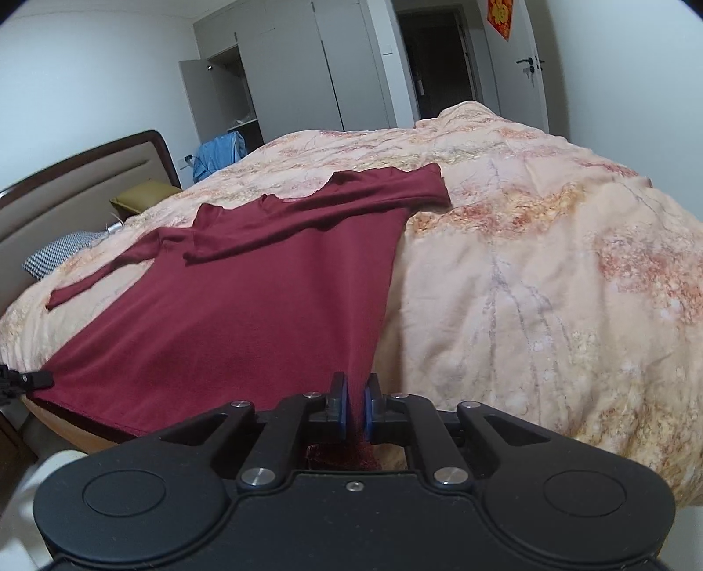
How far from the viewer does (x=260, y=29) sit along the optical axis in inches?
88.88

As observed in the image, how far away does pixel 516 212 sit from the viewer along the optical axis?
13.08 inches

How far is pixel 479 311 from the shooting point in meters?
0.22

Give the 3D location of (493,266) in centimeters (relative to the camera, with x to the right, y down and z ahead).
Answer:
(11.5, -3.0, 25.9)

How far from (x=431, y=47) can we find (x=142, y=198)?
3.94m

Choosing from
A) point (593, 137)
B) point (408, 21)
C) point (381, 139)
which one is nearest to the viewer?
point (381, 139)

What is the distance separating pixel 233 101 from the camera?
3.02 m

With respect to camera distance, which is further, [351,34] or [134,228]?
[351,34]

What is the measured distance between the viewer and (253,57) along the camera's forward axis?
2441 millimetres

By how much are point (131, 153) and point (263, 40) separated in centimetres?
174.8

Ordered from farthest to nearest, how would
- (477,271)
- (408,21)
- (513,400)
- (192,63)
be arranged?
(408,21)
(192,63)
(477,271)
(513,400)

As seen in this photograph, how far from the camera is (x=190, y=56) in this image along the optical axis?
2.31 meters

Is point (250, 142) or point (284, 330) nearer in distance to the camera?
point (284, 330)

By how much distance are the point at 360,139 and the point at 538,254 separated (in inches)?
51.19

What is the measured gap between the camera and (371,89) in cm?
252.0

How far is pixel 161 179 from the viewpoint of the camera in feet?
6.40

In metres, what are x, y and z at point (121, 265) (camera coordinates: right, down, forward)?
(-0.461, -0.073, 0.524)

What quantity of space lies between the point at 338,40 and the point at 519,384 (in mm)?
3201

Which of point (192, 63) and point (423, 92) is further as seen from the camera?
point (423, 92)

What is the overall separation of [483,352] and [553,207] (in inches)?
9.76

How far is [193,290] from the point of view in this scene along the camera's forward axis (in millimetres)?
297

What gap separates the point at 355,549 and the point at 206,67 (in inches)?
152.70

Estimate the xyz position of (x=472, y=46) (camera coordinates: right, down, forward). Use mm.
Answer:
(1453, -3213, 3014)
